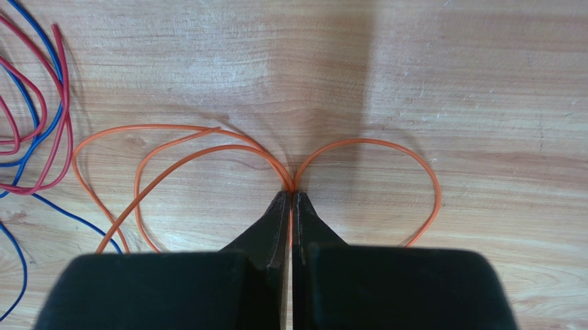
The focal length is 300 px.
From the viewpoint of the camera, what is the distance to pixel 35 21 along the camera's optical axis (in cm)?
11.3

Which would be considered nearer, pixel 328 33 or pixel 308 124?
pixel 328 33

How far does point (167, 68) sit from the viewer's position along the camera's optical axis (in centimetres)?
11.9

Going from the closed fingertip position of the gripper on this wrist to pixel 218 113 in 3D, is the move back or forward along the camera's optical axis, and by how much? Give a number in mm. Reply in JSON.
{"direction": "back", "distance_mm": 21}

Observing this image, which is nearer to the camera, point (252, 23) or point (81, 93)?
point (252, 23)

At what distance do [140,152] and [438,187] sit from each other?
144 millimetres

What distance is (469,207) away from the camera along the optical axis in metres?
0.14

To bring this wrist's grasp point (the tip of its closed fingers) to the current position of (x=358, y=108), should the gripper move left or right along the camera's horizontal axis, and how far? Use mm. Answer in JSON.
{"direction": "right", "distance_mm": 28}

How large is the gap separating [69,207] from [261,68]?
14.4cm

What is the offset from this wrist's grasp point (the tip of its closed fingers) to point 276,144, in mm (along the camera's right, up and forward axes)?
(-6, 26, -15)

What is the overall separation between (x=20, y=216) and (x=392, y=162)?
0.715ft

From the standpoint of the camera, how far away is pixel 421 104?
118mm

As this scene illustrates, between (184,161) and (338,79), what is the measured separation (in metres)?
0.08

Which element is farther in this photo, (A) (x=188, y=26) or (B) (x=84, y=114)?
(B) (x=84, y=114)

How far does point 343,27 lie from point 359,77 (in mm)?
19

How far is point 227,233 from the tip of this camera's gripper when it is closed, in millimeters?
48

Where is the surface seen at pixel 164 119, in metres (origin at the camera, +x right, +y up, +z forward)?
(-0.057, 0.020, 0.133)

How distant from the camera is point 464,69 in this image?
0.11 meters

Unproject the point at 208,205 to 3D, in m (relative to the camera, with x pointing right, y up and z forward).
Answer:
(-0.044, -0.022, 0.159)

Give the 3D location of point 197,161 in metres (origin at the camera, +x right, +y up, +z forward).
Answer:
(-0.045, 0.001, 0.144)

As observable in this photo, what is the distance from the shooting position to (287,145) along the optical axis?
13.4 cm

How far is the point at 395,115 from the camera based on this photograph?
12.2cm

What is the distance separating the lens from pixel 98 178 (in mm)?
156

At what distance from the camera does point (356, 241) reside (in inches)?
6.48
